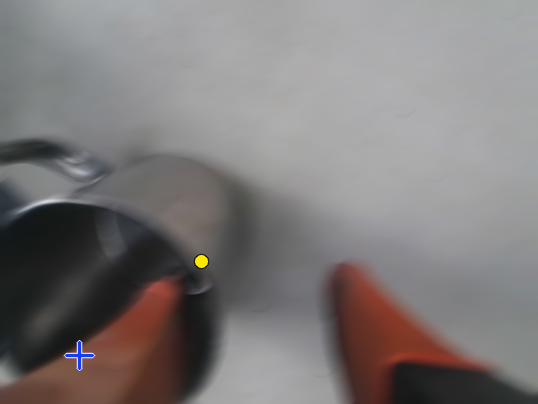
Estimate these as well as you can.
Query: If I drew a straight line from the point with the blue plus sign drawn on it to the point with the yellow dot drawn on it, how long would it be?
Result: It's about 0.064 metres.
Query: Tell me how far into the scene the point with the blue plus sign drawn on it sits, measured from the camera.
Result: The point with the blue plus sign drawn on it sits about 0.070 metres away.
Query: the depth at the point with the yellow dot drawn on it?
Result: 0.134 metres.
